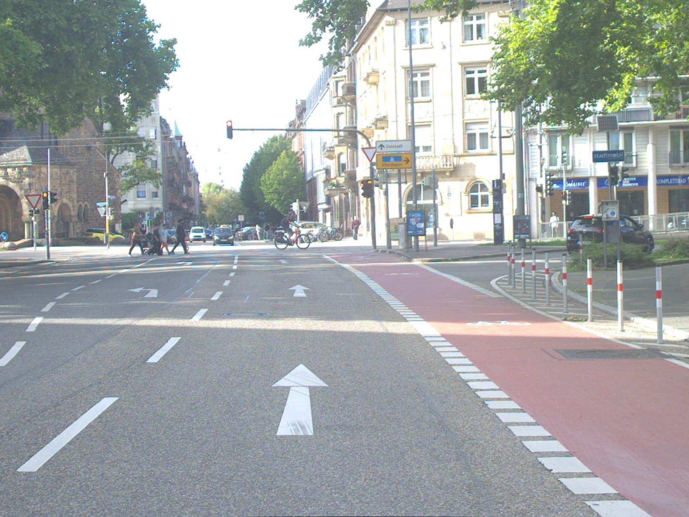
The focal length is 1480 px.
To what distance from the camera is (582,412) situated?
454 inches

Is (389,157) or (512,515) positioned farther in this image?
(389,157)

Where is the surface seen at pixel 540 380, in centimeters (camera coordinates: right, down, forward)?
(183, 113, 1377)

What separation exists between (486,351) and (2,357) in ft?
17.5

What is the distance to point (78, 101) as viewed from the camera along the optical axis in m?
61.3

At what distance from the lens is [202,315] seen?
74.1 ft

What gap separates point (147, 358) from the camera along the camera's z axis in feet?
52.2

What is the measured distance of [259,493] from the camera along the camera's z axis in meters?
8.16

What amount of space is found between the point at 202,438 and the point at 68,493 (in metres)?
2.11

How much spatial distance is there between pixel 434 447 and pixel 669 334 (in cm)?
1008

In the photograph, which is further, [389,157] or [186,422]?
[389,157]

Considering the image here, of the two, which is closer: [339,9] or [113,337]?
[113,337]

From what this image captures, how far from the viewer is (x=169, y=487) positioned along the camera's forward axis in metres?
8.37

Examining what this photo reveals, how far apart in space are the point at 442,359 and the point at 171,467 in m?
7.01

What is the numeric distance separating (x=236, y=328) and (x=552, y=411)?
29.3ft

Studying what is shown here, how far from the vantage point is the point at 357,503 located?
787cm

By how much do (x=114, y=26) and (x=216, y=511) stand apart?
1840 inches

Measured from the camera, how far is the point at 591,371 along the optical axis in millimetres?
14388

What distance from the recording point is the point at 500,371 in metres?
14.6

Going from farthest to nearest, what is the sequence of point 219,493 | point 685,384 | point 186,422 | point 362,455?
point 685,384 → point 186,422 → point 362,455 → point 219,493

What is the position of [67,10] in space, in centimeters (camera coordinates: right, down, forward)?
(-974, -869, 5196)

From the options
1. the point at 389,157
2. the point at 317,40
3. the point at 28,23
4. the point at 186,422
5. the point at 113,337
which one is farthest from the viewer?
the point at 389,157

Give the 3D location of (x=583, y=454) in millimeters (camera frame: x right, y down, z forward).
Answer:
(1537, 1251, 9474)
